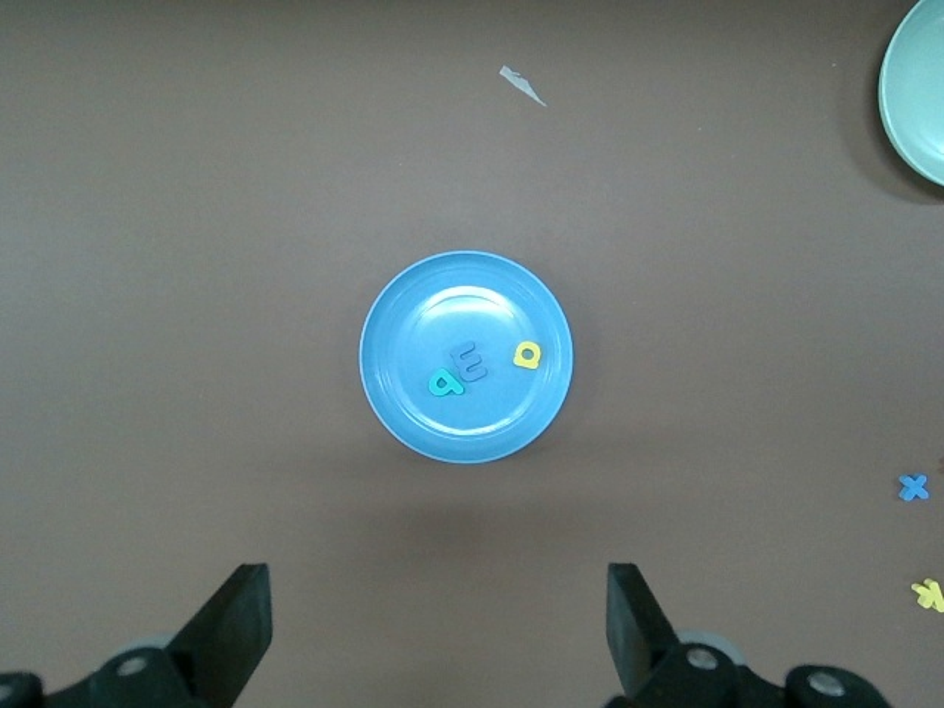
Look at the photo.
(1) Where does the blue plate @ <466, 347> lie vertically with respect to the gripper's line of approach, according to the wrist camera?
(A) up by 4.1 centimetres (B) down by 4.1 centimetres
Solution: A
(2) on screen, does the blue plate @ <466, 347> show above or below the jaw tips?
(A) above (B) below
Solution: A
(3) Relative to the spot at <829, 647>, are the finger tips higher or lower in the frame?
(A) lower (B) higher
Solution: B
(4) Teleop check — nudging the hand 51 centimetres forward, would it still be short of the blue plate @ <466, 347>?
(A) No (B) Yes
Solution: A
